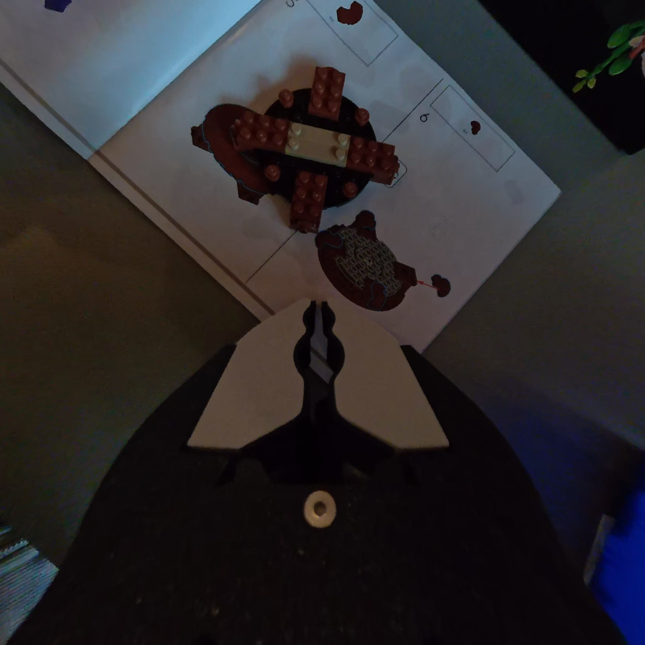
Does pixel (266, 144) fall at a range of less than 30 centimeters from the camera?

Yes.

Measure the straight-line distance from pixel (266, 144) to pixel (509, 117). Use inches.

~5.7 inches.

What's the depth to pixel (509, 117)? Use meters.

~0.159 meters.

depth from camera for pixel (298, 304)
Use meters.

~0.118 meters.

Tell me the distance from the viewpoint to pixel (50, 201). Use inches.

~5.4 inches.

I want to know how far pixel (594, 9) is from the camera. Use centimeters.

~13.2 centimeters.

